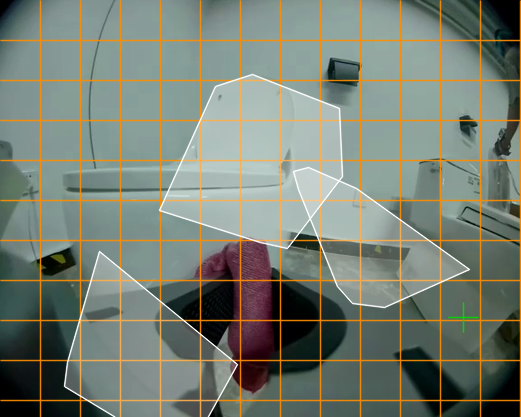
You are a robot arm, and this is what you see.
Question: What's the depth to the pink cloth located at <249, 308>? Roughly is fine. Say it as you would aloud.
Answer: ninety millimetres

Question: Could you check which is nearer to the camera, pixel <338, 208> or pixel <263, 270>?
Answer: pixel <263, 270>

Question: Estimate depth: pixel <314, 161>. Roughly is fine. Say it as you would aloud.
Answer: six hundred ninety-one millimetres

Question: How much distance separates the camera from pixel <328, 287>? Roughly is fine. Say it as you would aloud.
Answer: seventy-two millimetres

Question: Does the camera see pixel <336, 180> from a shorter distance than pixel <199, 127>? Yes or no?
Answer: no

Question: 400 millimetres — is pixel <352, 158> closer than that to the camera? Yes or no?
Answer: no

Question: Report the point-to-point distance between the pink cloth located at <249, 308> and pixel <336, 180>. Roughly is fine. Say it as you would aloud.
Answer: seven hundred fifty-seven millimetres

